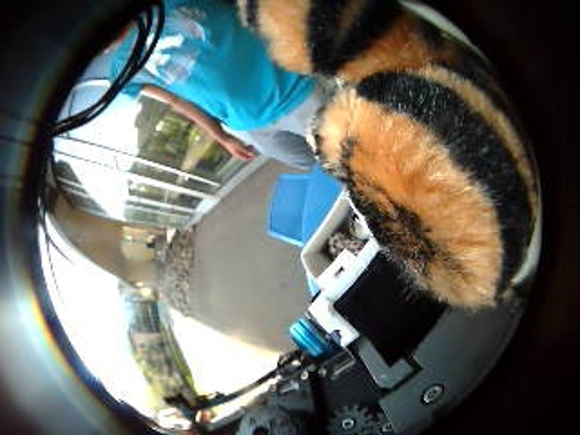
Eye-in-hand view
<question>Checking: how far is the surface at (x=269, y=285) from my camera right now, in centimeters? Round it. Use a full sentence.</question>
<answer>Relative to the camera, the surface at (x=269, y=285) sits at a depth of 155 centimeters.</answer>
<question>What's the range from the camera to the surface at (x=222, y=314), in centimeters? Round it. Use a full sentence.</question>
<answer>The surface at (x=222, y=314) sits 213 centimeters from the camera.</answer>
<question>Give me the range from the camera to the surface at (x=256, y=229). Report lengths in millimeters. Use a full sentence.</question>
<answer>The distance from the camera to the surface at (x=256, y=229) is 1844 millimeters.</answer>
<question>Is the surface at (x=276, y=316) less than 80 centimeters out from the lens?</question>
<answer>nope</answer>
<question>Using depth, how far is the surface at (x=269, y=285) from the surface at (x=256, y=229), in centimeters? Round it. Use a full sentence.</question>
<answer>Measured point to point, the surface at (x=269, y=285) and the surface at (x=256, y=229) are 75 centimeters apart.</answer>
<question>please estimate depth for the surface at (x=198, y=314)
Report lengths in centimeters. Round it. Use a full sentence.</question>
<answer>The surface at (x=198, y=314) has a depth from the camera of 290 centimeters.</answer>
